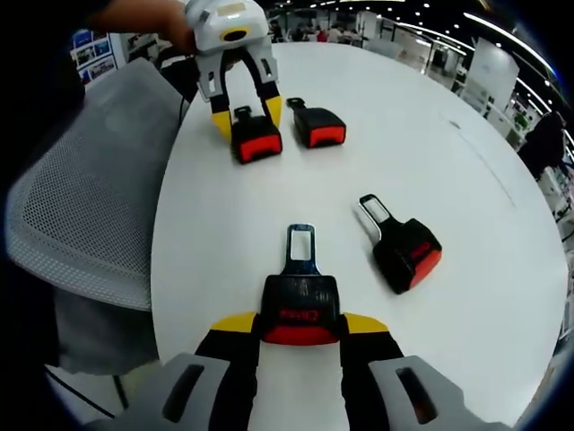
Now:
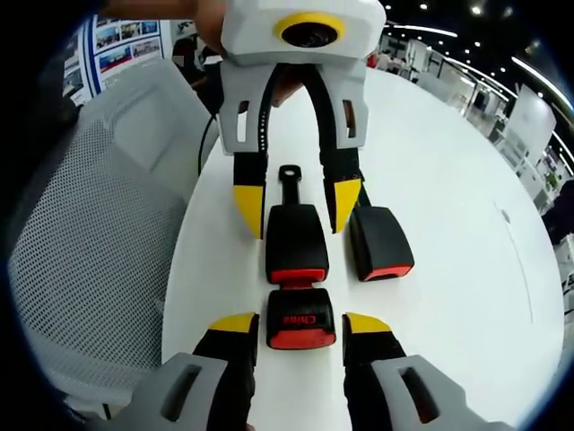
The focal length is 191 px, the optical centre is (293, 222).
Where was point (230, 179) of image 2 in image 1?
[204, 122]
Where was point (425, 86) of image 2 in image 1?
[375, 49]
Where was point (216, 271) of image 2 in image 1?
[199, 168]
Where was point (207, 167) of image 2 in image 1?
[185, 122]
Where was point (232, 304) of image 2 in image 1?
[212, 181]
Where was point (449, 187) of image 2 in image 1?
[386, 103]
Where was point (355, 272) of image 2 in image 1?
[302, 143]
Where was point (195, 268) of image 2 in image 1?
[183, 171]
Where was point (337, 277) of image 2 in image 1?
[289, 150]
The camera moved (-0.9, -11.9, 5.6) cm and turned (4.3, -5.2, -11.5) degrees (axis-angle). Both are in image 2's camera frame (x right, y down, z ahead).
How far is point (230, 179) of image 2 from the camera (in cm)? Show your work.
In image 1: (204, 122)
Lens distortion: too large to triangulate
Depth: about 24.0 cm
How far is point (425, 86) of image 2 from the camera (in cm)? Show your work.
In image 1: (375, 49)
Lens distortion: too large to triangulate
Depth: about 100.0 cm
